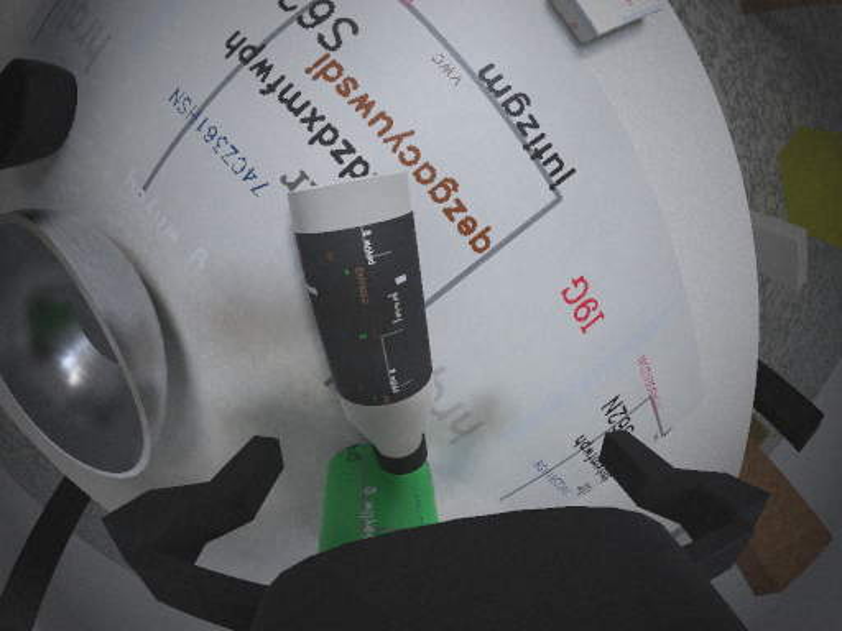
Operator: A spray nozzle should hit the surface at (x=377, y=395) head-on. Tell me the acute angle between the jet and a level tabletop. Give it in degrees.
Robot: 86
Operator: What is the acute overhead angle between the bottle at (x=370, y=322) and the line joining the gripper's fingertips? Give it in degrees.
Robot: 83
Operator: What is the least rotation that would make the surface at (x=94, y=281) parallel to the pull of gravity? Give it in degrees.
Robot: 3
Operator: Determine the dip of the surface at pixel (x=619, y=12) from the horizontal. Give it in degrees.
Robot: 0
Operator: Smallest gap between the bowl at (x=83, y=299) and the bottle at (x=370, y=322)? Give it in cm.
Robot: 7.5
